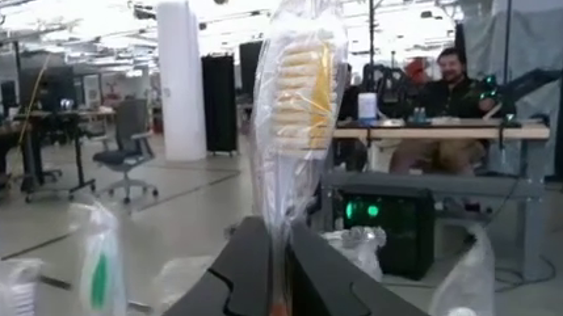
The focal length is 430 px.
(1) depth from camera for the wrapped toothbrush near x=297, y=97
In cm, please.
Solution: 10.6
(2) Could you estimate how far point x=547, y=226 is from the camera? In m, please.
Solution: 3.396
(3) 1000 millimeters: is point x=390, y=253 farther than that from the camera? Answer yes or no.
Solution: yes
